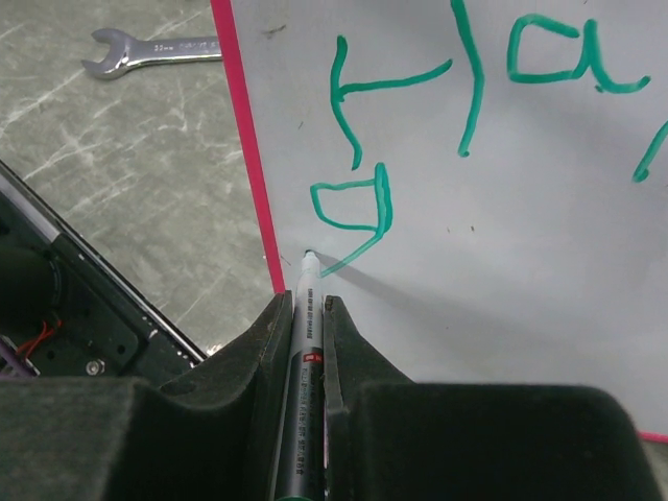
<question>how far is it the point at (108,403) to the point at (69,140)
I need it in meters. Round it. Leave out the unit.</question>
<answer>0.40</answer>
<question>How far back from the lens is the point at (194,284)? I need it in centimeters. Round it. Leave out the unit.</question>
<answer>33</answer>
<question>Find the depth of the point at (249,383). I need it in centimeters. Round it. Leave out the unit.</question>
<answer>8</answer>
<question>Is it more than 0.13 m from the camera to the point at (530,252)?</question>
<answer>Yep.</answer>
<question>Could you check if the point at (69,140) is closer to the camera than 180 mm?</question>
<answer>Nope.</answer>
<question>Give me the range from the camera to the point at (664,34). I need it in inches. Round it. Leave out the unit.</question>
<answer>5</answer>
